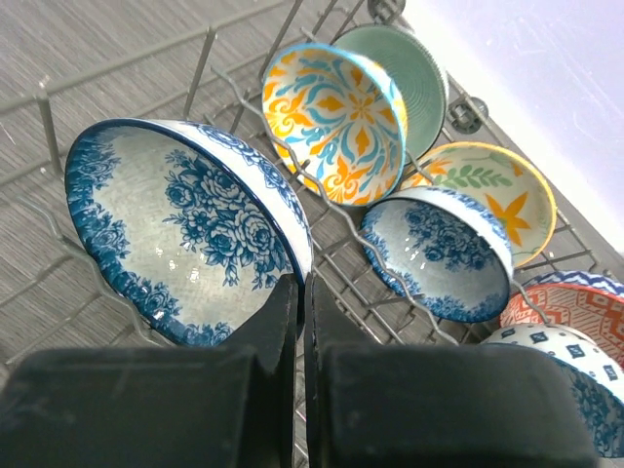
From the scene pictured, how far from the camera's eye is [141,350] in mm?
35

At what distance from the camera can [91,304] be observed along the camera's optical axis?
0.232m

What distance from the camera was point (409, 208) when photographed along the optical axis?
1.011 ft

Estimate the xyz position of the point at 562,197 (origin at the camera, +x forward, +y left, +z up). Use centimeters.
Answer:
(50.5, -34.0, 5.5)

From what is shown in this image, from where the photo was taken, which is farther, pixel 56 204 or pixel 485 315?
pixel 485 315

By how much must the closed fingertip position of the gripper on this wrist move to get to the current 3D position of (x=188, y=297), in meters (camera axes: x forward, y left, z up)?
(0.053, 0.060, -0.014)

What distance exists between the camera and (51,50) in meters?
0.269

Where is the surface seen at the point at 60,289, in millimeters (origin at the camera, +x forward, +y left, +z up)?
(228, 148, -30)

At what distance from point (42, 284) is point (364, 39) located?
26.9 cm

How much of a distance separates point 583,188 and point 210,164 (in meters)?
0.546

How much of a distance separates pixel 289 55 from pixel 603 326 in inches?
13.95

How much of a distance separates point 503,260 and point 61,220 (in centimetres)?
27.7

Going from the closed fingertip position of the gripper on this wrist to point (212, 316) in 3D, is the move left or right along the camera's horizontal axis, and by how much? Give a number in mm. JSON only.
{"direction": "left", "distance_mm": 47}

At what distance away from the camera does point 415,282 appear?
0.325m

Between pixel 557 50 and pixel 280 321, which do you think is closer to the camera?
pixel 280 321

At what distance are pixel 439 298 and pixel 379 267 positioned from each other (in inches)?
2.14

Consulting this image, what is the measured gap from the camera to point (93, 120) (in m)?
0.267

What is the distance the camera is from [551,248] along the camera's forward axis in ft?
1.508

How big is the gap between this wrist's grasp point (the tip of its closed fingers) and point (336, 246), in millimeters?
167

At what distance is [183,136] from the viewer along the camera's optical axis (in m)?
0.127

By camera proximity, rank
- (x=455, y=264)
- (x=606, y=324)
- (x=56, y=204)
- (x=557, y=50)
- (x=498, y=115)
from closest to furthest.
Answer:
(x=56, y=204), (x=455, y=264), (x=606, y=324), (x=557, y=50), (x=498, y=115)

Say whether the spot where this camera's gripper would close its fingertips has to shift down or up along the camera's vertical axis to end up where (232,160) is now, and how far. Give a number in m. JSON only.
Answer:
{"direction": "up", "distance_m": 0.044}

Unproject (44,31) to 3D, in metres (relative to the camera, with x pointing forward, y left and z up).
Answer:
(0.270, 0.187, 0.148)

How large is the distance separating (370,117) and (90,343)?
9.61 inches

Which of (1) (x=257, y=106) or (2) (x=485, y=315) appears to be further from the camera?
(1) (x=257, y=106)

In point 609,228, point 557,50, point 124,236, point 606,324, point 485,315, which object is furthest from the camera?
point 609,228

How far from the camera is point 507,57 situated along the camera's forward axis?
0.454 metres
